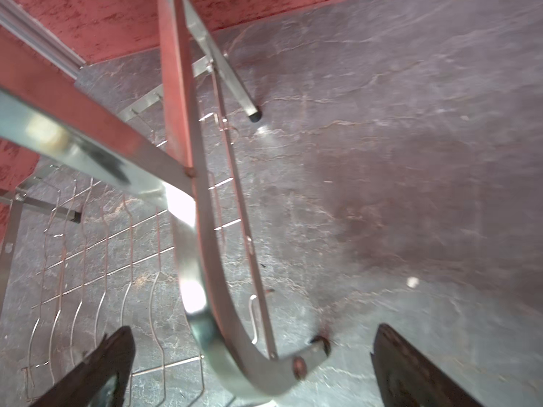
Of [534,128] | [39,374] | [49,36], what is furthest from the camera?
[49,36]

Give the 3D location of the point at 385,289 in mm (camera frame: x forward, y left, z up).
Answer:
(192, -84, -60)

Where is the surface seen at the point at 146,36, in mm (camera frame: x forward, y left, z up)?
(435, 233, 290)

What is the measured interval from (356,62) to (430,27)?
6.6cm

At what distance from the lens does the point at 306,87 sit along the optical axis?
0.897ft

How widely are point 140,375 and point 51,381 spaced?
15.1cm

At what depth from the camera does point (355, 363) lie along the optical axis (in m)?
0.184

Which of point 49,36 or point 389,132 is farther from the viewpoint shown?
point 49,36

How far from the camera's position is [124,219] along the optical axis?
1.044 feet

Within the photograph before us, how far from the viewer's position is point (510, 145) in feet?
0.632

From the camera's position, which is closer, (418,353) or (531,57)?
(418,353)

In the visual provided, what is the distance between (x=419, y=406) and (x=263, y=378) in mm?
47

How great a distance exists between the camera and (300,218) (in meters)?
0.232

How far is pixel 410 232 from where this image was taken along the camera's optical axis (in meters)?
0.197

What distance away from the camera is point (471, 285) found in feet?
0.578

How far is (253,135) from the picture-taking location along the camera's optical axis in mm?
281

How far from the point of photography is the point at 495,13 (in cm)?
22.5

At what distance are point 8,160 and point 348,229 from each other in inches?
26.07

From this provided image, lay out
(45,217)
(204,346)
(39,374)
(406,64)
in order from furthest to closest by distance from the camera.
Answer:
1. (45,217)
2. (39,374)
3. (406,64)
4. (204,346)

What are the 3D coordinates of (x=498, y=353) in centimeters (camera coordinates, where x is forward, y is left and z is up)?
(16.2, -13.6, -8.5)

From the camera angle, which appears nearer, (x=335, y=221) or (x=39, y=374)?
(x=335, y=221)

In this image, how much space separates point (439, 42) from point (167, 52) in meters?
0.242

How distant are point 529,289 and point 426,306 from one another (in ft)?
0.185
